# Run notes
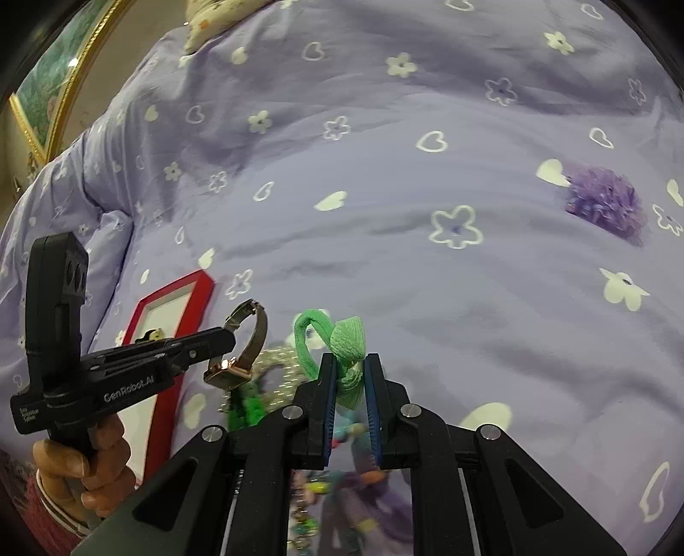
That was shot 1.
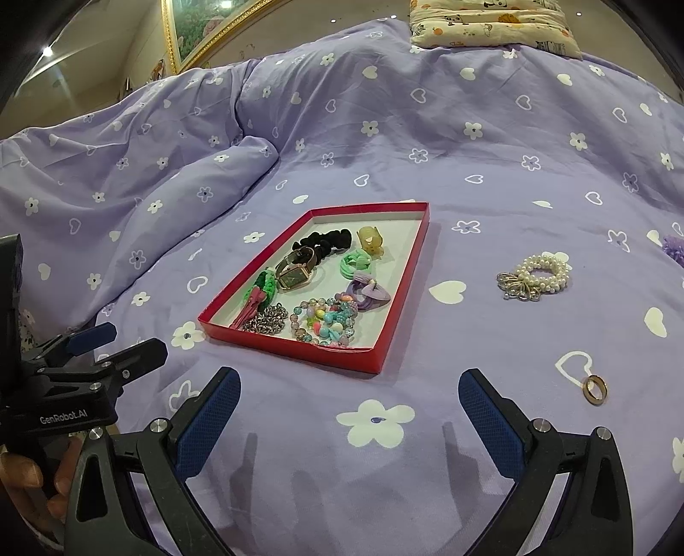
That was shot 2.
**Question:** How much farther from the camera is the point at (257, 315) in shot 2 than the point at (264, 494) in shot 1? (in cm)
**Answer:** 23.1

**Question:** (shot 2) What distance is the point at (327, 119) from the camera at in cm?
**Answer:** 58.1

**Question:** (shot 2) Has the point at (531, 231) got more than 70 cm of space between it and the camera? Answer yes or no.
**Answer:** No

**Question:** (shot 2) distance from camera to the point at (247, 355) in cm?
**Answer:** 22.2

